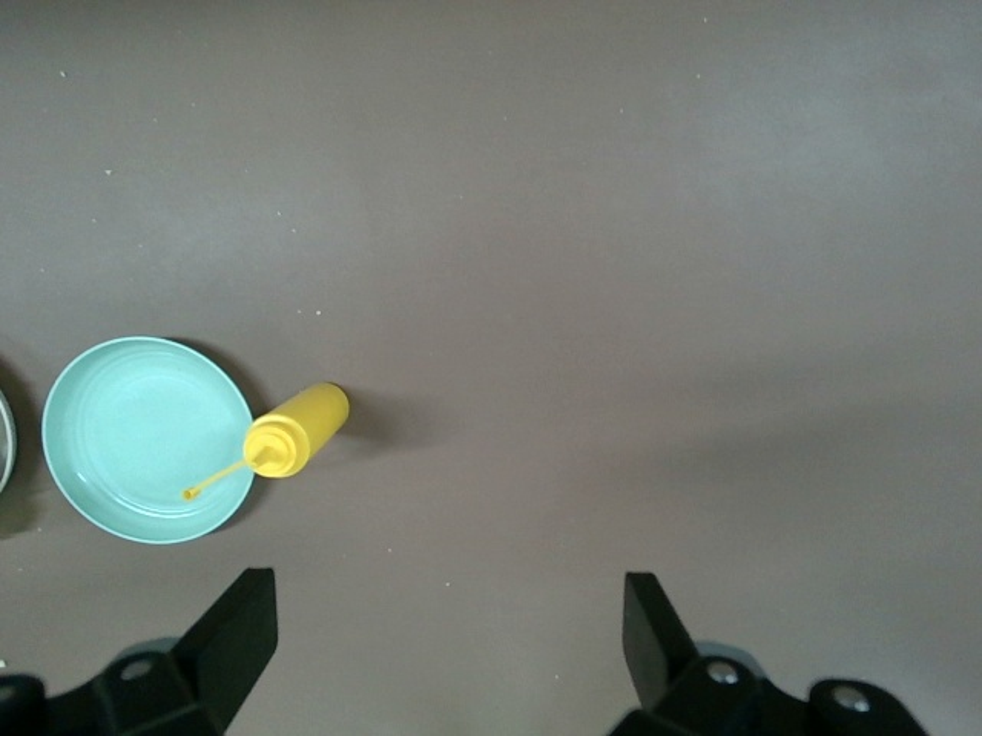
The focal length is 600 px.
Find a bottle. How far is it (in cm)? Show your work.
Position in the image: (287, 436)
Opposite edges: (274, 408), (317, 450)
Apparent size = sqrt((317 - 274)^2 + (450 - 408)^2) = 60 px
True size: about 4.4 cm
Distance from the camera = focal length * true size / apparent size = 600 * 4.4 / 60 = 44.0 cm
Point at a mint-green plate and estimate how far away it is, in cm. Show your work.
Position in the image: (144, 417)
Opposite edges: (144, 337), (149, 541)
Apparent size = sqrt((149 - 144)^2 + (541 - 337)^2) = 204 px
True size: about 19.6 cm
Distance from the camera = focal length * true size / apparent size = 600 * 19.6 / 204 = 57.6 cm
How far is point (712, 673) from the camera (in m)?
0.103
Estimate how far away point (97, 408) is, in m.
0.559
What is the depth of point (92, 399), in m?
0.556
